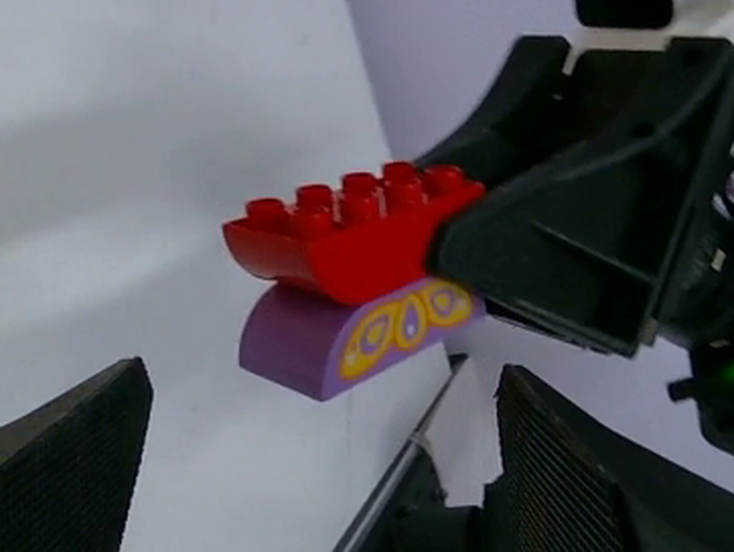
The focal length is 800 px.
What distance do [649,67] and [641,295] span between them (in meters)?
0.079

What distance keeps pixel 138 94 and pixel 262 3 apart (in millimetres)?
192

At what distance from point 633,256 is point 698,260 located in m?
0.053

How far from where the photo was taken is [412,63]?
2.513ft

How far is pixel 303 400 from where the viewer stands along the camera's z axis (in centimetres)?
52.1

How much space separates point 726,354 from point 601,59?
143 mm

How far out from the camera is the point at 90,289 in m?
0.360

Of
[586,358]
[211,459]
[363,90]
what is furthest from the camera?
[586,358]

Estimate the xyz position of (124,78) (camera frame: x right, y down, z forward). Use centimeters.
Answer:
(-12.7, -10.4, 41.3)

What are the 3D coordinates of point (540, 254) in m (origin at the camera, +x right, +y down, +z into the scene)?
(0.048, -0.006, 0.224)

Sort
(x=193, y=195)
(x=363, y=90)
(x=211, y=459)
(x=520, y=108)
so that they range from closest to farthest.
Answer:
(x=520, y=108)
(x=211, y=459)
(x=193, y=195)
(x=363, y=90)

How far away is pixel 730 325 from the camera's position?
12.81 inches

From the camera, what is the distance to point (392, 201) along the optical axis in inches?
7.83

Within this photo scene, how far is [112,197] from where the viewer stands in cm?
38.6

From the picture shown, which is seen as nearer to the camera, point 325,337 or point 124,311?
point 325,337

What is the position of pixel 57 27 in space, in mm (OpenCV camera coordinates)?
(-148, -119, 375)

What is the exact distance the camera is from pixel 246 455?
446mm

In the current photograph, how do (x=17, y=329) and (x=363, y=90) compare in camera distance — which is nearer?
(x=17, y=329)

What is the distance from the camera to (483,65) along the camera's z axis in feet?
2.446

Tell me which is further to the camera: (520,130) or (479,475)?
(479,475)

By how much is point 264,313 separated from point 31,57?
230mm

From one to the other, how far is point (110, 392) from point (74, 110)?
11.09 inches

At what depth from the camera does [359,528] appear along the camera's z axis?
54.8cm
